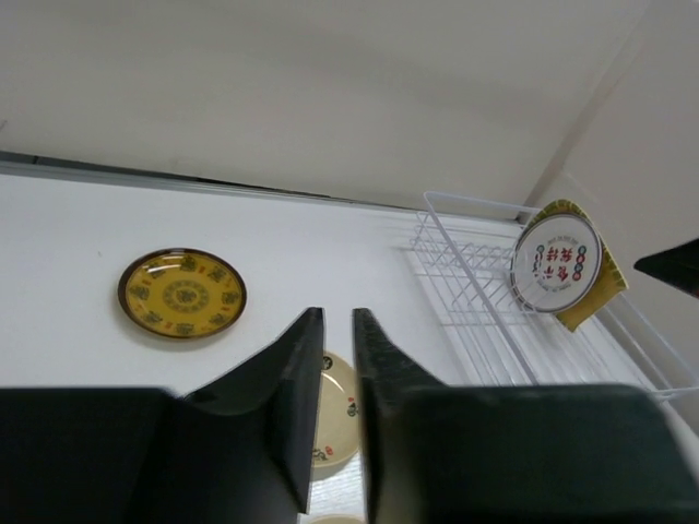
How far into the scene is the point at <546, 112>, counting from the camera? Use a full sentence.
The point at <546, 112> is at a depth of 85.6 cm.

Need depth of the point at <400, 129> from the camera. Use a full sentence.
From the viewpoint of this photo, the point at <400, 129> is 77.7 cm away.

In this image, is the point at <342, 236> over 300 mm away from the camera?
yes

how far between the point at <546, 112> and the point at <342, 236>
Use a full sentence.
Going straight from the point at <546, 112> to the point at <342, 236> covers 49.9 cm.

